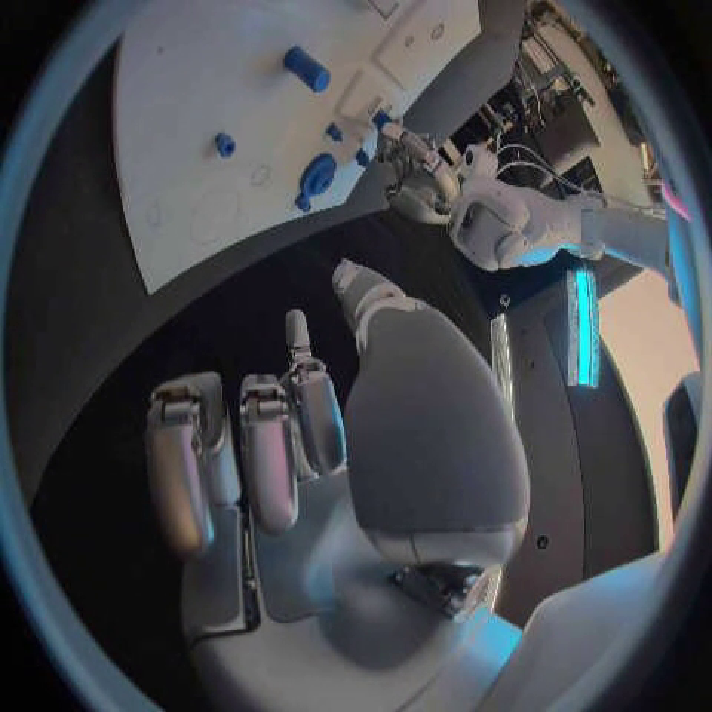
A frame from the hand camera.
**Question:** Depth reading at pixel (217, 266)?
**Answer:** Close to 259mm.

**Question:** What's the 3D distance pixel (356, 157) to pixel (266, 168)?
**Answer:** ~177mm

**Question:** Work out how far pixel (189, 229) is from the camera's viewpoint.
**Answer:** It's roughly 149mm from the lens.

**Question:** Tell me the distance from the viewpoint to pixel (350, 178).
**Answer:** Roughly 331mm from the viewpoint.

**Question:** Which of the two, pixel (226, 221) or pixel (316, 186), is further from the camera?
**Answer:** Pixel (316, 186).

